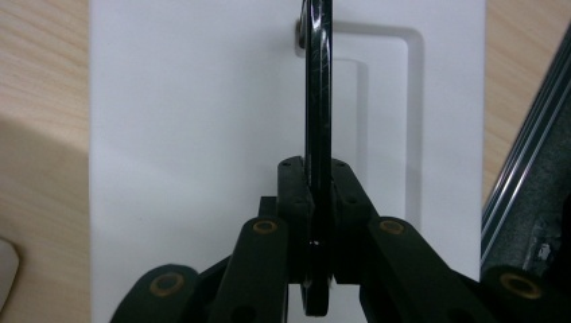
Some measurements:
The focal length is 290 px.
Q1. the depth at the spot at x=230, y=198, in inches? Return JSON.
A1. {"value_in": 6.2}

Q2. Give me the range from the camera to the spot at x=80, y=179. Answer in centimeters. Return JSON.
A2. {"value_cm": 15.3}

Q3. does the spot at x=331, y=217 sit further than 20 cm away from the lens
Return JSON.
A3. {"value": false}

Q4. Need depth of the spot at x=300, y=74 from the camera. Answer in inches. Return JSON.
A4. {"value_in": 6.4}

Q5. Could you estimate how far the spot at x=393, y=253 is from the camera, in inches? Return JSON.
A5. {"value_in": 2.5}

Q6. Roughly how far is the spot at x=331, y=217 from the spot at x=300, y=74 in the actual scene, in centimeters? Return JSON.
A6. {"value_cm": 10.1}

